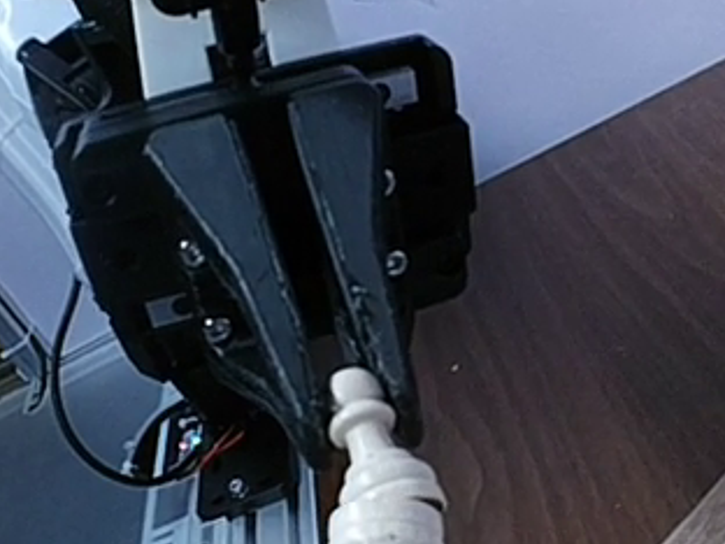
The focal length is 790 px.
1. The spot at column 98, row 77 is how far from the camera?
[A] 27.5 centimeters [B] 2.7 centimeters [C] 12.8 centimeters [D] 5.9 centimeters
A
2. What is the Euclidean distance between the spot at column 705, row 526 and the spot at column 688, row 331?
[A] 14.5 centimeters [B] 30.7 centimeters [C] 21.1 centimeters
A
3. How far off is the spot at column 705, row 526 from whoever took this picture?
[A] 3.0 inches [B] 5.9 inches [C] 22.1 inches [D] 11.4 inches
D
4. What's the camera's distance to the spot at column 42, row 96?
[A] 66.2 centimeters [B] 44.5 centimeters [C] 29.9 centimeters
C
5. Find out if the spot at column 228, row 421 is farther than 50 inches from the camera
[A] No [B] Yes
A
